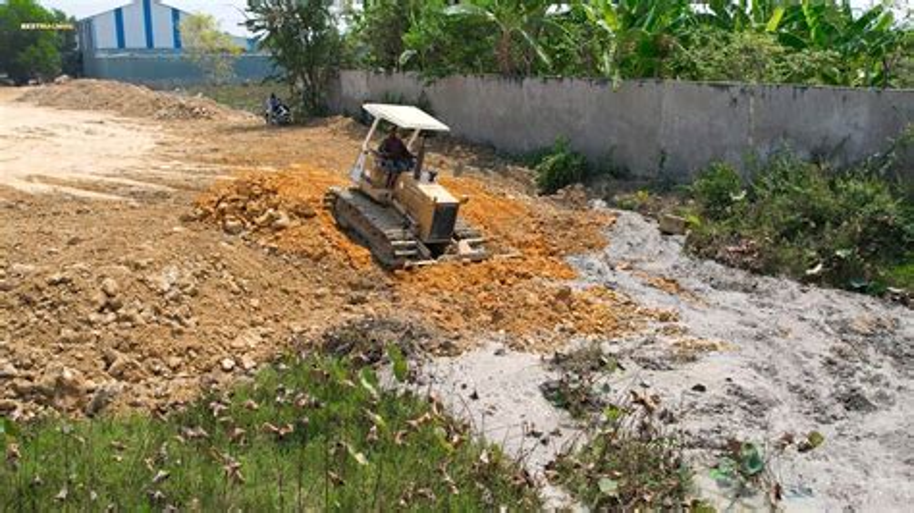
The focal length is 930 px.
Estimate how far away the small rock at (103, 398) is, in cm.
715.4
